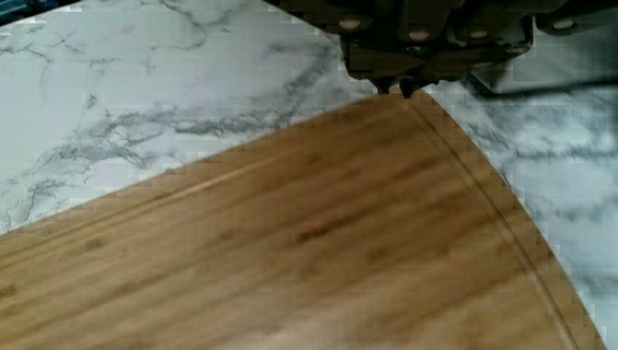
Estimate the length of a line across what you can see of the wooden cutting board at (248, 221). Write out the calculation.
Physical size ≈ 33.8 cm
Opposite edges: (40, 221), (532, 221)
Size in pixels = 532 − 40 = 492 px
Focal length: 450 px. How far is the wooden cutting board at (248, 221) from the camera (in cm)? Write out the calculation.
Distance = focal length × physical size / size in pixels = 450 × 33.8 / 492 = 30.9 cm
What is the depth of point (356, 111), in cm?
34.6
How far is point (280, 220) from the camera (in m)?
0.308
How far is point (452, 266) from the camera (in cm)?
29.4
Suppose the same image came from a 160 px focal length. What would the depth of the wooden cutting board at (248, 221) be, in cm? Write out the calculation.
Distance = focal length × physical size / size in pixels = 160 × 33.8 / 492 = 11.0 cm
